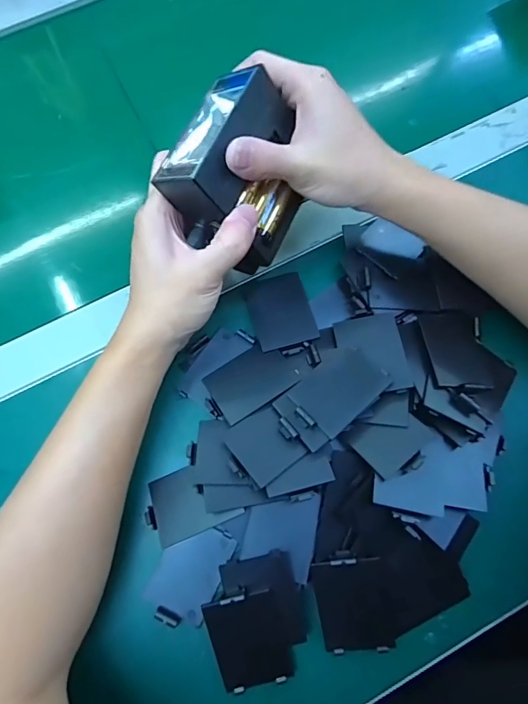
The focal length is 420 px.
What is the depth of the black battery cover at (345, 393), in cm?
29.0
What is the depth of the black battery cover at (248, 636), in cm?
26.4
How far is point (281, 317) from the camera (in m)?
0.33
